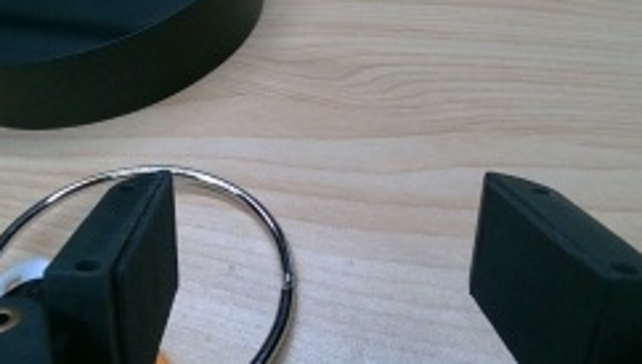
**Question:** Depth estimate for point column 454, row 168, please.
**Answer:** The camera is 18.1 centimetres from point column 454, row 168.

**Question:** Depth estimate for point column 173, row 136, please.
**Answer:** The camera is 20.1 centimetres from point column 173, row 136.

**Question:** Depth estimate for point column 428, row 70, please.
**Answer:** The camera is 21.4 centimetres from point column 428, row 70.

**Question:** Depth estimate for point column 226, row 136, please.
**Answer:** The camera is 19.9 centimetres from point column 226, row 136.

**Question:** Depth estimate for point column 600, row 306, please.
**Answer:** The camera is 7.2 centimetres from point column 600, row 306.

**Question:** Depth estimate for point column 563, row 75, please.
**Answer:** The camera is 20.6 centimetres from point column 563, row 75.

